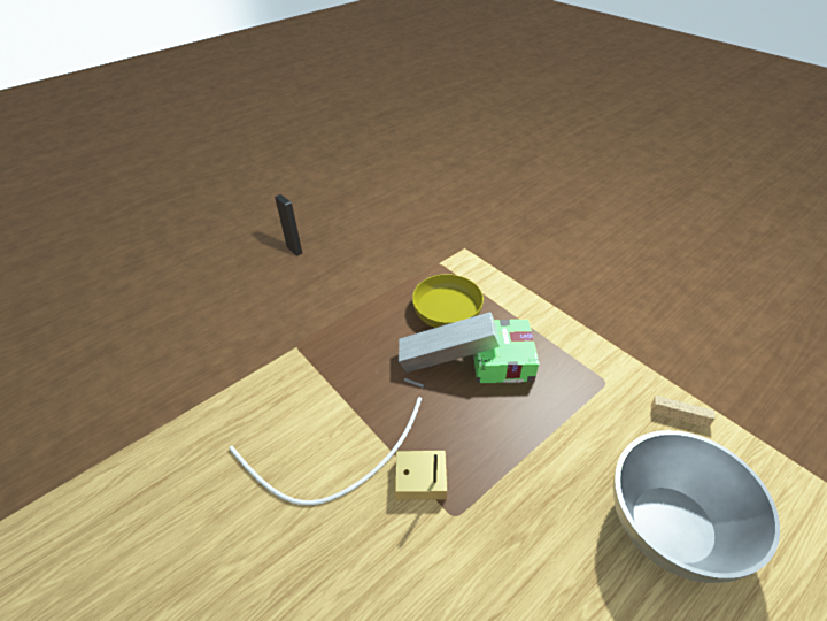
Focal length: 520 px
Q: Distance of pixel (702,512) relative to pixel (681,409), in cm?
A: 14.7 cm
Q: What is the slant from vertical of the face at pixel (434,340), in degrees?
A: 68 degrees
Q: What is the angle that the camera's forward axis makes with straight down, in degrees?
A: 45 degrees
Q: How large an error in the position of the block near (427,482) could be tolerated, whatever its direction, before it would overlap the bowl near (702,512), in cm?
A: 20.7 cm
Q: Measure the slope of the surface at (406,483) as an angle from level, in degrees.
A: 0 degrees
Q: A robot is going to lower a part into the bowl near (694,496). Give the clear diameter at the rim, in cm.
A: 17.0 cm
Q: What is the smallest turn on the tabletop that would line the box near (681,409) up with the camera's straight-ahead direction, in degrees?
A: 69 degrees
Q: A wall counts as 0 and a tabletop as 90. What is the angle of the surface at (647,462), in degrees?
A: 30 degrees
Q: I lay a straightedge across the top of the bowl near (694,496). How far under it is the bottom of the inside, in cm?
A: 7.5 cm
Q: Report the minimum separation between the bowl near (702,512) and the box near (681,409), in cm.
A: 8.8 cm
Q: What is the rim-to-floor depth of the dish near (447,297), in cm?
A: 2.6 cm
